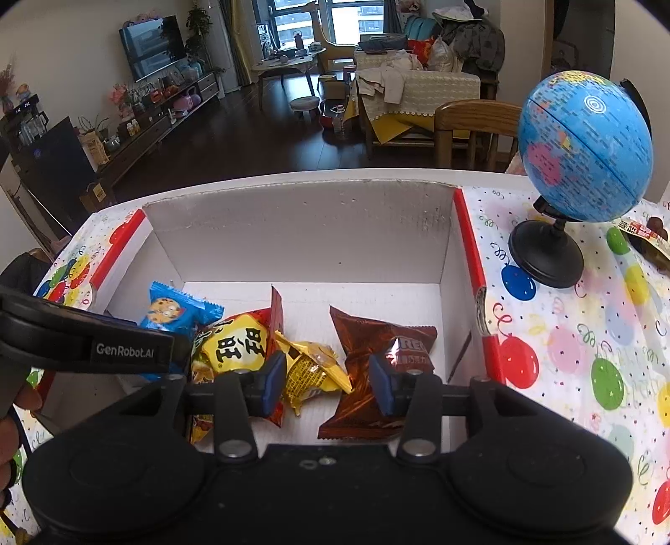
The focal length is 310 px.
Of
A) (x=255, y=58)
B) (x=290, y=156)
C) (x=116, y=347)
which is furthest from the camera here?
(x=255, y=58)

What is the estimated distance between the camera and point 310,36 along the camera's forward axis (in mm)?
3357

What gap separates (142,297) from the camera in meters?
0.250

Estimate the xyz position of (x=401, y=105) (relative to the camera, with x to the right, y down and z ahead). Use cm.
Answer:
(40.6, -100.7, 150.9)

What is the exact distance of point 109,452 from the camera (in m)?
0.045

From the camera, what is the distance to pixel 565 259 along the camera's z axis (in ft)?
0.856

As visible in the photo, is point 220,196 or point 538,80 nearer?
point 220,196

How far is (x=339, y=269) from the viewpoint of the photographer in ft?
0.928

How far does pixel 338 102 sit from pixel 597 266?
103.23 inches

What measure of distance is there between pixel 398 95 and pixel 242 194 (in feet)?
5.204

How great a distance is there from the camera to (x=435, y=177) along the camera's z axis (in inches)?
15.53

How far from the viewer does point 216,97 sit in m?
3.558

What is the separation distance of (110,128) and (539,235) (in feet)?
10.622

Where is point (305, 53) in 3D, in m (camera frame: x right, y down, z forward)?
(-0.261, -2.573, 2.764)

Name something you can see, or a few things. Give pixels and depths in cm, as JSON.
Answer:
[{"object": "black stand", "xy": [546, 255], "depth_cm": 26.6}, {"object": "desk", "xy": [557, 347], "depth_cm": 21.8}]

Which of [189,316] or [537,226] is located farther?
[537,226]

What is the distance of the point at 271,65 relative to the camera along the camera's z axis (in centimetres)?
260.0

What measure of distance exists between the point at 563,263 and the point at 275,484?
0.337 metres
